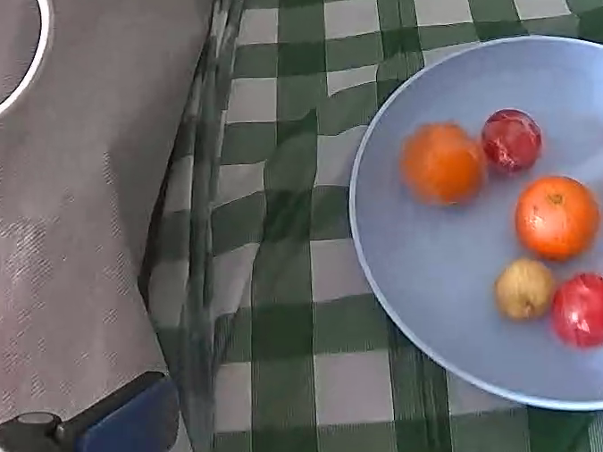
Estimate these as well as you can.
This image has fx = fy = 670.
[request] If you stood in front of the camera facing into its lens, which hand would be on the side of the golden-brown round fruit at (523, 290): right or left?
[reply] left
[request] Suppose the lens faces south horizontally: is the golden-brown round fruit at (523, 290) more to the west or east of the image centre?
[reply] west
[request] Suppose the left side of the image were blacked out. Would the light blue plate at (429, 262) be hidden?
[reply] no
